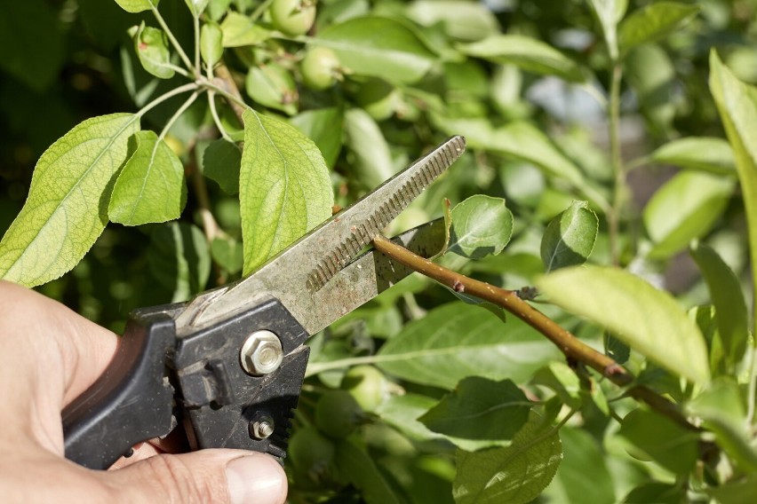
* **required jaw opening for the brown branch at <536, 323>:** 0.6 centimeters
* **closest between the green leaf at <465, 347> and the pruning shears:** The pruning shears
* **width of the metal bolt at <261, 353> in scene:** 1.7 centimeters
